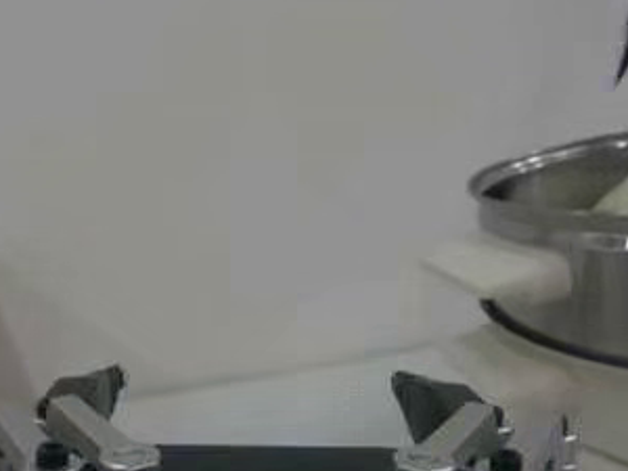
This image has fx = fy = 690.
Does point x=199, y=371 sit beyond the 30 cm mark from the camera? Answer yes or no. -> yes
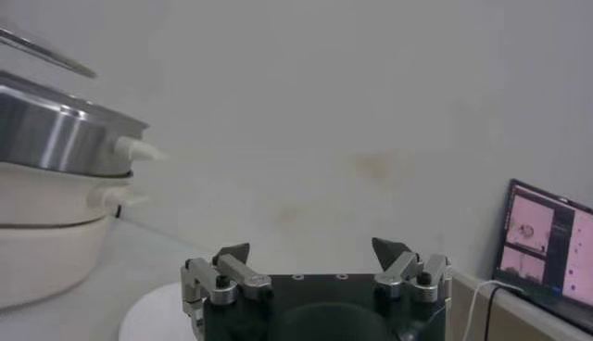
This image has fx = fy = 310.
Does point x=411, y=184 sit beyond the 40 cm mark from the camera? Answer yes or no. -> yes
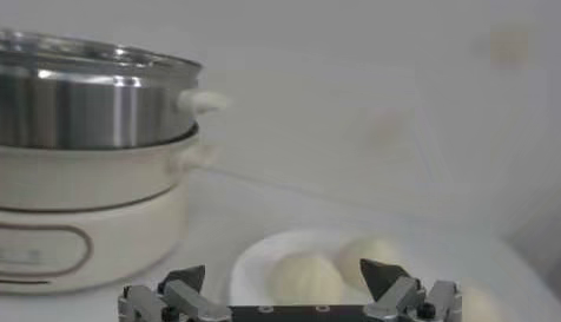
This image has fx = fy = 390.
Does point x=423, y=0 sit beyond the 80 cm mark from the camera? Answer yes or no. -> no
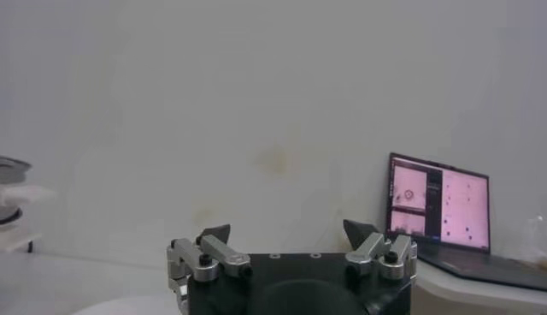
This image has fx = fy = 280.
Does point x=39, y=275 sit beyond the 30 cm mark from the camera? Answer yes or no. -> yes
